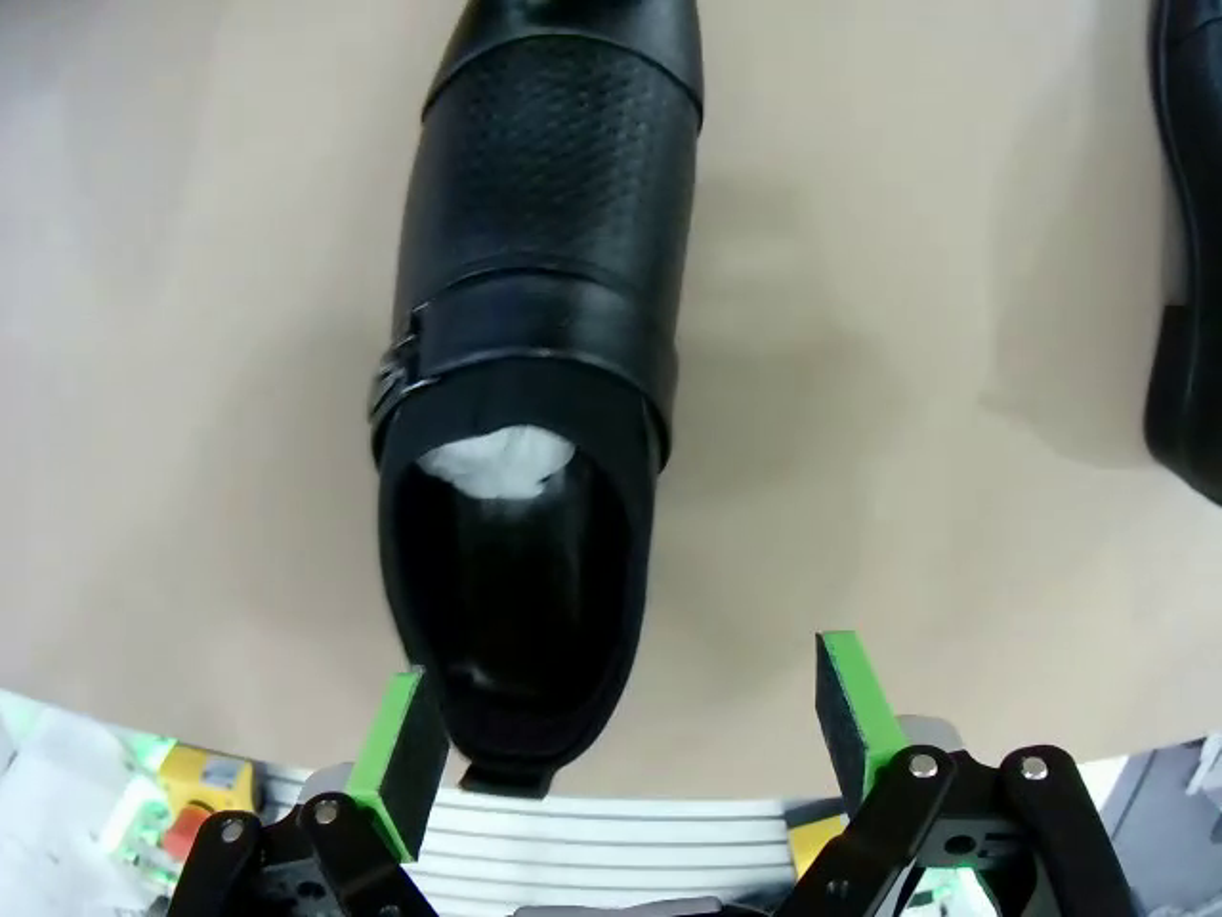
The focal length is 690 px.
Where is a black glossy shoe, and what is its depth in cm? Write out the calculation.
Position in the image: (554, 180)
Edge pixels: (379, 375), (671, 404)
Size in the image = sqrt((671 - 379)^2 + (404 - 375)^2) = 293 px
True size: about 7.5 cm
Depth = focal length * true size / size in the image = 690 * 7.5 / 293 = 17.7 cm
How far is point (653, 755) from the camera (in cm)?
29.2
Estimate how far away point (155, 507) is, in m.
0.248
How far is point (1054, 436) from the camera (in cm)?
25.1
